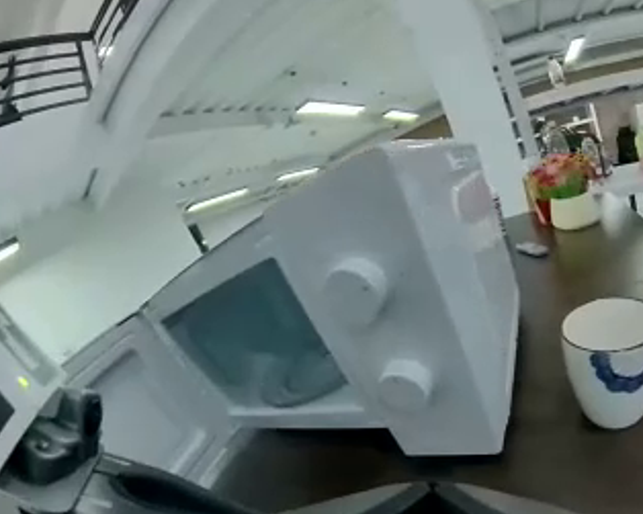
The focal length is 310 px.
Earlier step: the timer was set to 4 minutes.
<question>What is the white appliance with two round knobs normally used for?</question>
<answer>Heating food</answer>
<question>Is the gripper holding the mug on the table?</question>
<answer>No, it isn't</answer>
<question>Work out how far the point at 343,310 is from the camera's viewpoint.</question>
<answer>190 mm.</answer>
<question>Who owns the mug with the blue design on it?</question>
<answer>I can't tell from the photo who owns the mug.</answer>
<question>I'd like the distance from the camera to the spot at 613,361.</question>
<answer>132 mm.</answer>
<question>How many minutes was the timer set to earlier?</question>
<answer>The timer was set to 4 minutes.</answer>
